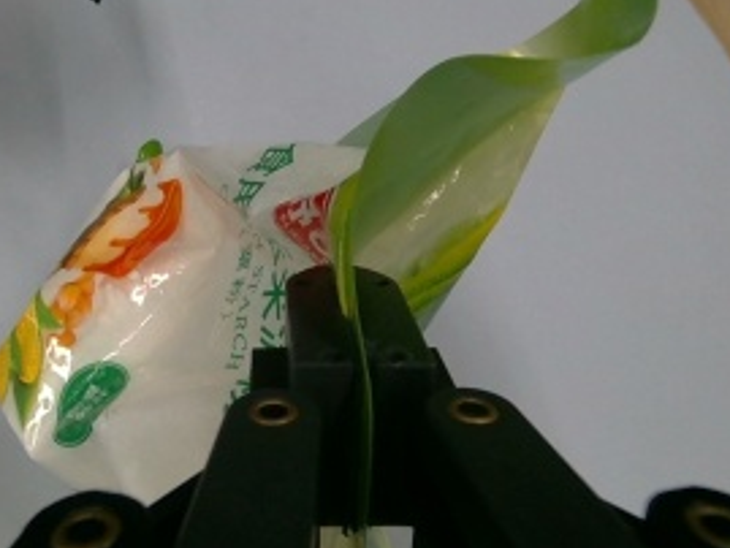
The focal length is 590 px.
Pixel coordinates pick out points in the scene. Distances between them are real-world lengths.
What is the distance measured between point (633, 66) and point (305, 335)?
338mm

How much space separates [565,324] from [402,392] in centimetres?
20.9

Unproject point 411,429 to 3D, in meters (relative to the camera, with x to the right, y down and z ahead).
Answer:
(0.006, 0.021, 0.080)

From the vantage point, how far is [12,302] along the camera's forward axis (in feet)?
0.698

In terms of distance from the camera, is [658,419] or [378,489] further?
[658,419]

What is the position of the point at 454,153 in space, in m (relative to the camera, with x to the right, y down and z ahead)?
(0.021, -0.029, 0.147)

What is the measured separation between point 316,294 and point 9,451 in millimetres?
154

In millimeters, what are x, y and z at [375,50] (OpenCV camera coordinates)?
(5, -118, 314)

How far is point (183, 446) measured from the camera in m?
0.165

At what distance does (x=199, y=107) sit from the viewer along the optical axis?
272mm

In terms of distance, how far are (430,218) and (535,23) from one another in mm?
255

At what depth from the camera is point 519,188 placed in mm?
299

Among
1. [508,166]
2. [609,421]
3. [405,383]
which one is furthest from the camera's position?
[609,421]

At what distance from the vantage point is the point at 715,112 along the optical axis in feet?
1.172

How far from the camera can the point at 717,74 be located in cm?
37.2

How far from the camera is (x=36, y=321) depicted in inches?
6.73

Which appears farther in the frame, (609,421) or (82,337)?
(609,421)

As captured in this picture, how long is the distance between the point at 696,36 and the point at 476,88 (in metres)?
0.319

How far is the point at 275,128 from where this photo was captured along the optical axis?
27.7 cm

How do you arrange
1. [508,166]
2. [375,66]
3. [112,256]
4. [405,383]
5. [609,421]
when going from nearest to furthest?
[405,383]
[508,166]
[112,256]
[609,421]
[375,66]

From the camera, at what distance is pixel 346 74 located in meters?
0.302

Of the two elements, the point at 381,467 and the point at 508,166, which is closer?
the point at 381,467

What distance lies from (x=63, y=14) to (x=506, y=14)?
0.241 meters
